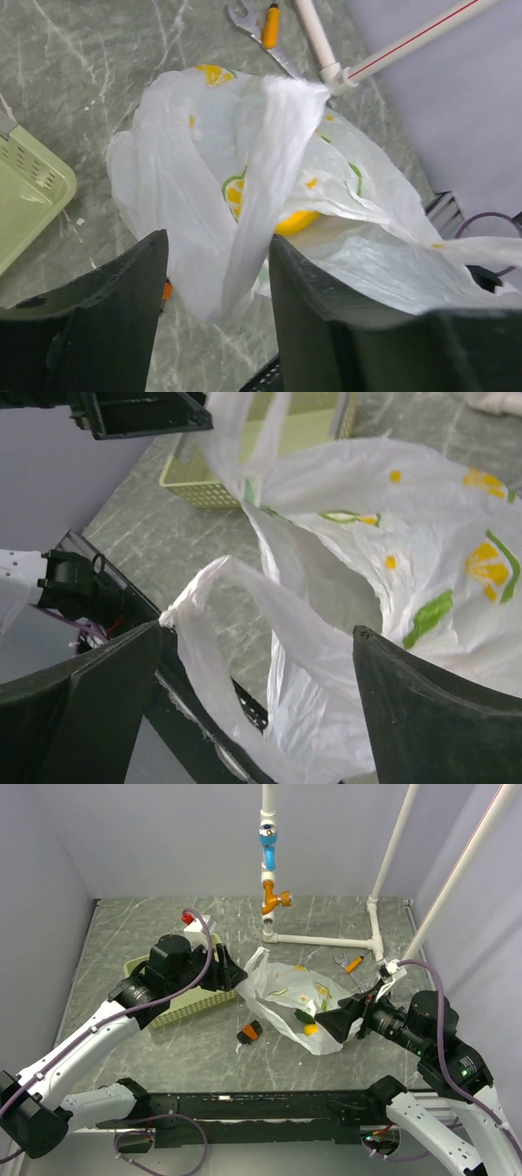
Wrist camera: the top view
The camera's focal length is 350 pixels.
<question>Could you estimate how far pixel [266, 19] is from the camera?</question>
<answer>Roughly 53.1 centimetres</answer>
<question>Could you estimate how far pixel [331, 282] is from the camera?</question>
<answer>Roughly 9.4 centimetres</answer>
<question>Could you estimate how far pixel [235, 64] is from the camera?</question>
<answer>Roughly 48.8 centimetres</answer>
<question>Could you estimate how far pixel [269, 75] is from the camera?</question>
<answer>Roughly 51.8 centimetres</answer>
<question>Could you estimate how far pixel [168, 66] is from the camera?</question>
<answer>Roughly 42.7 centimetres</answer>
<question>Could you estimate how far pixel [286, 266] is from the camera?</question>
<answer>Roughly 10.6 centimetres</answer>
